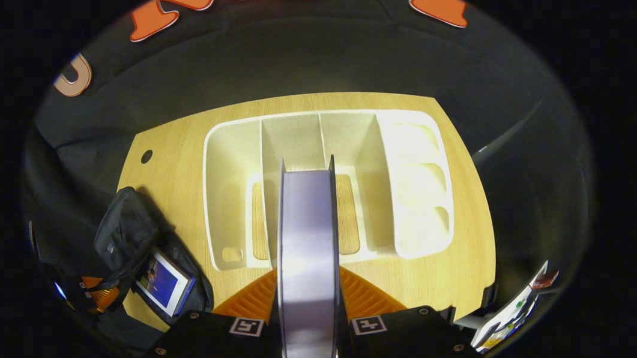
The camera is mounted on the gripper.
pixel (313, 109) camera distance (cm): 50.9
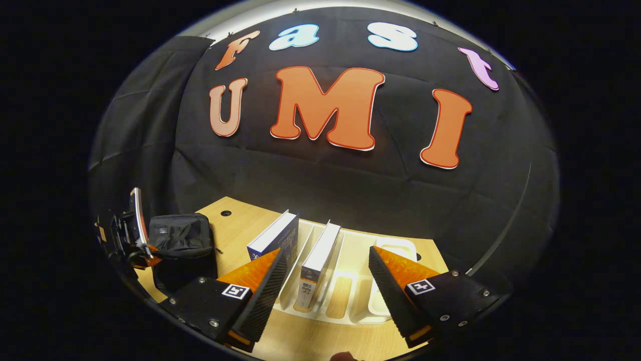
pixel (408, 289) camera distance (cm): 6.5
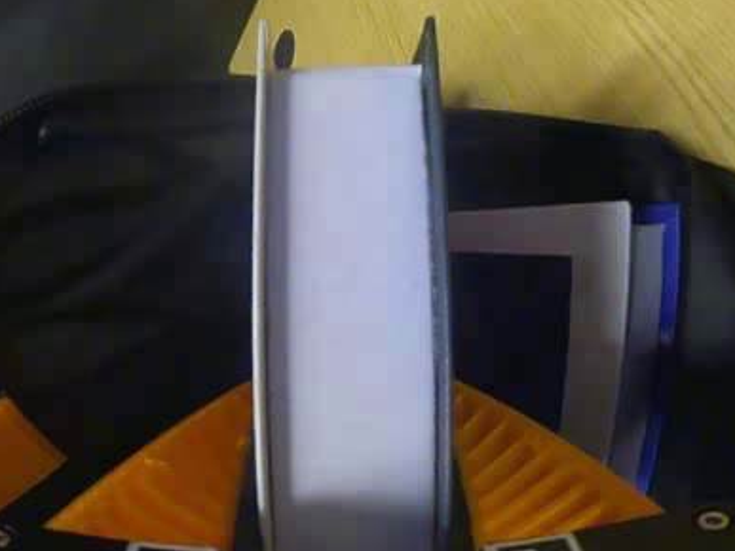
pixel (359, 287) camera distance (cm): 10.9
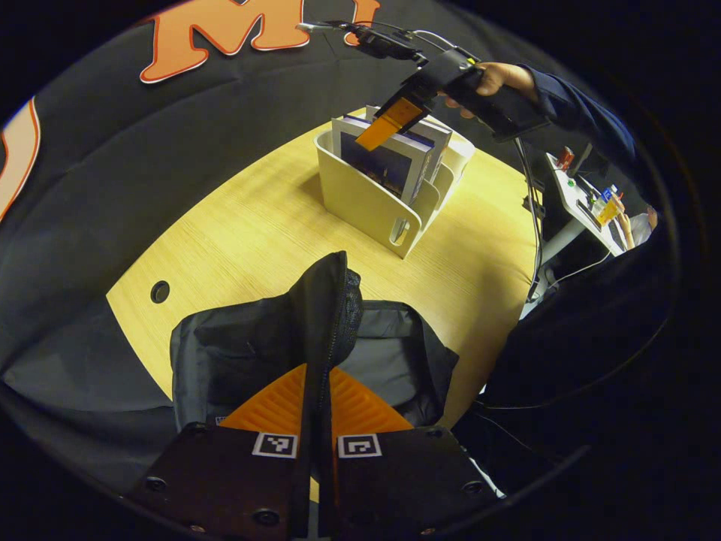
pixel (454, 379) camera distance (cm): 37.0
